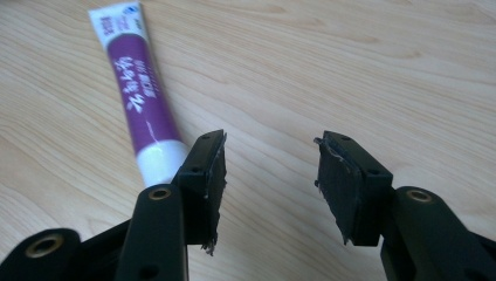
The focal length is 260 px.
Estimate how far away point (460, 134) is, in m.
0.17
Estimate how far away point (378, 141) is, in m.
0.17
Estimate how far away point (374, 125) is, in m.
0.17
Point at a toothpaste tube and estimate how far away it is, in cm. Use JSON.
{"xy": [160, 150], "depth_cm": 13.9}
